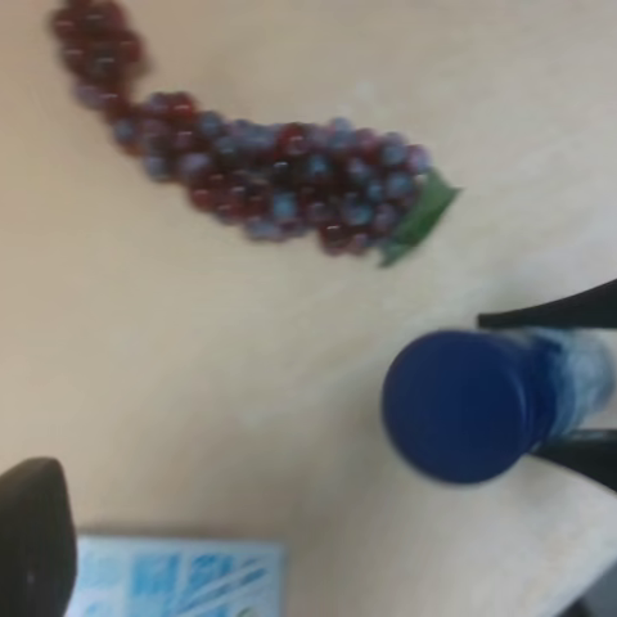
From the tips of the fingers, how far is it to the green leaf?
37.5 cm

